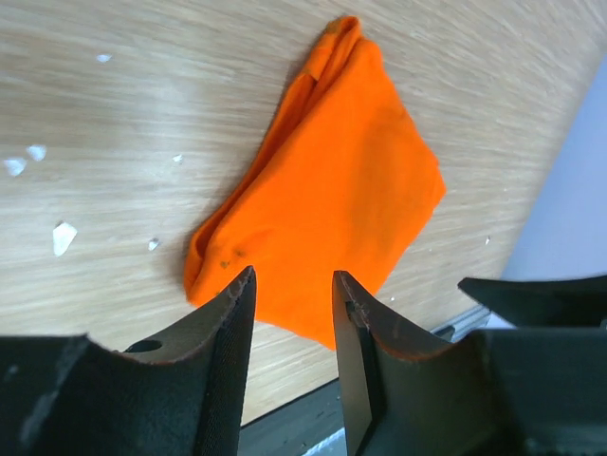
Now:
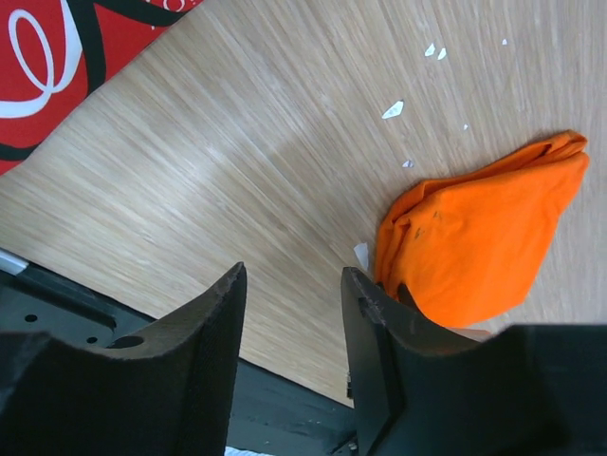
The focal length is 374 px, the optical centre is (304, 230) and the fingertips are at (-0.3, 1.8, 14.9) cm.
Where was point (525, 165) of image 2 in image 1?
[304, 113]
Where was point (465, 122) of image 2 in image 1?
[171, 156]
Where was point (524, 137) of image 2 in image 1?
[274, 87]
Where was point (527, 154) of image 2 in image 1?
[296, 98]
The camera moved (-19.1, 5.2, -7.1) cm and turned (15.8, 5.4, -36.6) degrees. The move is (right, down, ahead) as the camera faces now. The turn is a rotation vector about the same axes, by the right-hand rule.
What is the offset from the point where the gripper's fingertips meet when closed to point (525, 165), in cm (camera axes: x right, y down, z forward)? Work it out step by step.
Same point in image 1: (304, 113)
Lens distortion: small
With the camera's turn undone = (304, 113) rotated by (-15.8, -5.4, 36.6) degrees = (307, 225)
Disparity in x = 307 − 525 = -218 px
Pixels from centre = 307 − 304 = 3 px
Depth = (focal length × move right − pixels from centre × move ahead) ÷ disparity = (374 × (-19.1) − 3 × (-7.1)) ÷ (-218) = (-7143.4 − (-21.3)) ÷ (-218) = -7122.1 ÷ (-218) = 32.7 cm
Right of the camera ≈ 19.6 cm
Down from the camera ≈ -5.7 cm
From the fingertips = (right, down, depth) − fingertips = (19.6, -5.7, 32.7) − (-0.3, 1.8, 14.9) = (19.9, -7.5, 17.8) cm
Would the fingertips close on that exact spot? no
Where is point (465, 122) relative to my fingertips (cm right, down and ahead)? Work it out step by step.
Same point in image 1: (171, 156)
Lens distortion: small
With the camera's turn undone = (171, 156) rotated by (-15.8, -5.4, 36.6) degrees = (178, 178)
Disparity in x = 178 − 465 = -287 px
Pixels from centre = 178 − 304 = -126 px
Depth = (focal length × move right − pixels from centre × move ahead) ÷ disparity = (374 × (-19.1) − (-126) × (-7.1)) ÷ (-287) = (-7143.4 − 894.6) ÷ (-287) = -8038 ÷ (-287) = 28.0 cm
Right of the camera ≈ 12.2 cm
Down from the camera ≈ -8.2 cm
From the fingertips = (right, down, depth) − fingertips = (12.2, -8.2, 28.0) − (-0.3, 1.8, 14.9) = (12.5, -10.0, 13.1) cm
Would the fingertips close on that exact spot? no
